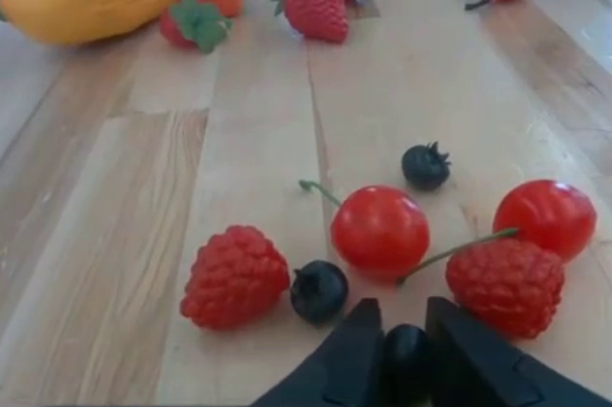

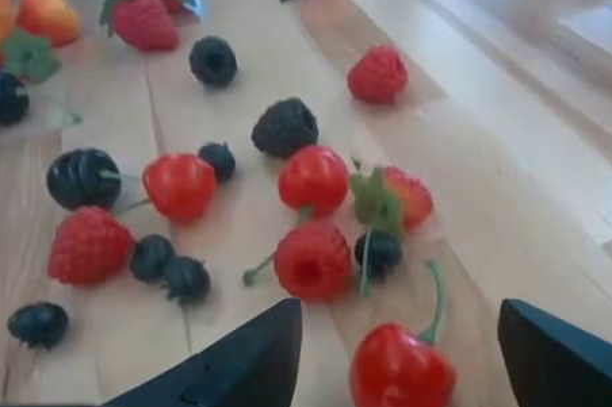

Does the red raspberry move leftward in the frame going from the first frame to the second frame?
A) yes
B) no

A

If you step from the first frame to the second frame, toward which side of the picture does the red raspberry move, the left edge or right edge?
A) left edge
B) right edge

A

